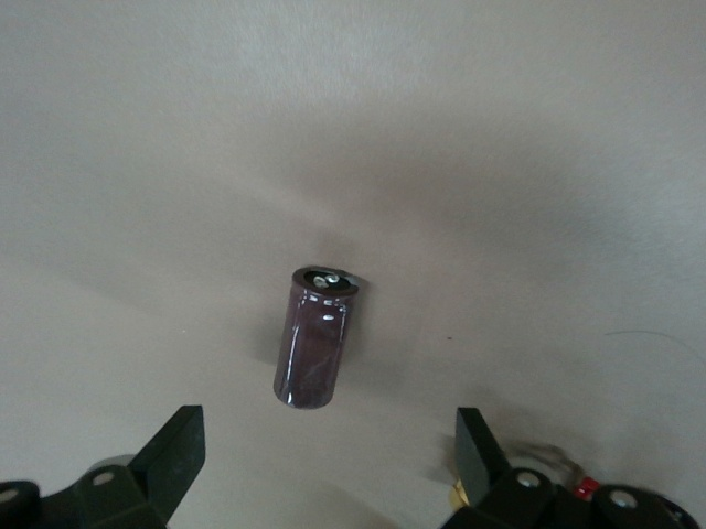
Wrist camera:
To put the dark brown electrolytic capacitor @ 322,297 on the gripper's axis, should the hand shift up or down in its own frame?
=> up
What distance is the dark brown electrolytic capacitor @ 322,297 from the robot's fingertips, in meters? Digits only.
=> 0.05
